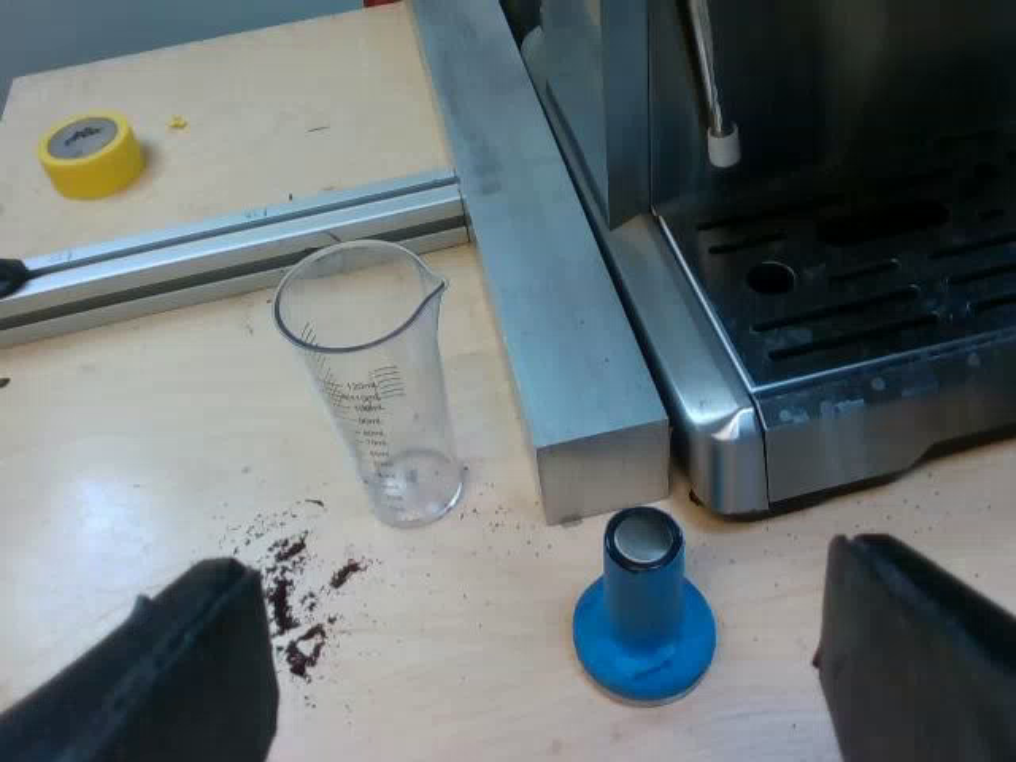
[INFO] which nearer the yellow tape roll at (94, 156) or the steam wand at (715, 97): the steam wand
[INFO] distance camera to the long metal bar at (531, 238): 42.9 cm
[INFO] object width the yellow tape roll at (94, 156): 5.5 cm
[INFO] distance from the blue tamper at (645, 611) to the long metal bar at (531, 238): 18.7 cm
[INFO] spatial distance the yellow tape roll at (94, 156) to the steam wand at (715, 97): 37.3 cm
